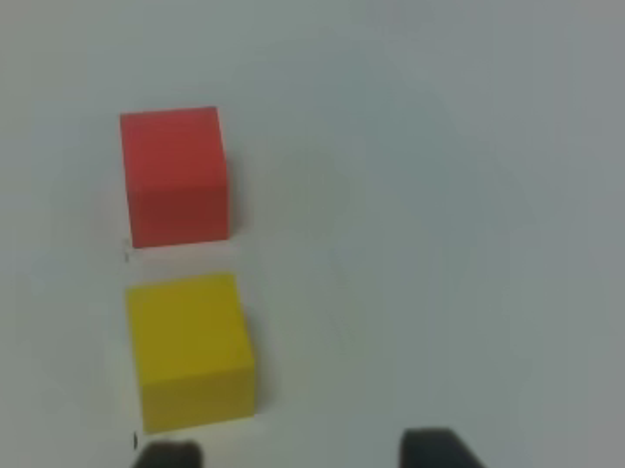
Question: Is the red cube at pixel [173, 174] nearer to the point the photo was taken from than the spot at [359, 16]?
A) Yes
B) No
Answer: A

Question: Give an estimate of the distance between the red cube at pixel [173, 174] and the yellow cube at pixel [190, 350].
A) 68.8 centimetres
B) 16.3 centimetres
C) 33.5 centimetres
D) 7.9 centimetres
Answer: D

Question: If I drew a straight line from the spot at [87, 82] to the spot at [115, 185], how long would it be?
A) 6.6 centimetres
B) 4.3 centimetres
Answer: A

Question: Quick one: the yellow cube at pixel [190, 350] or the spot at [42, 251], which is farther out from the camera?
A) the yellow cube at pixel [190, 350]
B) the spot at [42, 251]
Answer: B

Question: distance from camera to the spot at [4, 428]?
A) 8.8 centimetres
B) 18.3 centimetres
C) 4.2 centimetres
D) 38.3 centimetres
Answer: D

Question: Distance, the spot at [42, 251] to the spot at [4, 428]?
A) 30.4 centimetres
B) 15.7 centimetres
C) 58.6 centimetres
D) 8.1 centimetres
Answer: D

